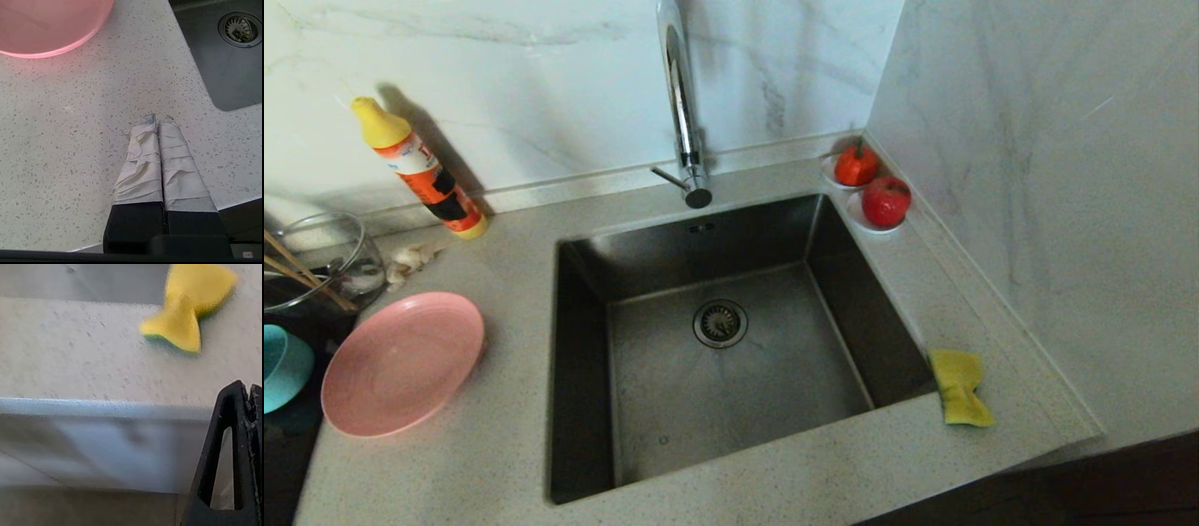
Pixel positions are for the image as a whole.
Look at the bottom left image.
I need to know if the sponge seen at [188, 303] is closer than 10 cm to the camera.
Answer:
nope
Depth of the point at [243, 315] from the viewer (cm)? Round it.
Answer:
35 cm
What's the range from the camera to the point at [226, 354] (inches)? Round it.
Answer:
13 in
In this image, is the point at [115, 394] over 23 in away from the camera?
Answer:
nope
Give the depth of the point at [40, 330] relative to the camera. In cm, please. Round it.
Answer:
37 cm
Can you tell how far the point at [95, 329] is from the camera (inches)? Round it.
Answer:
15 in
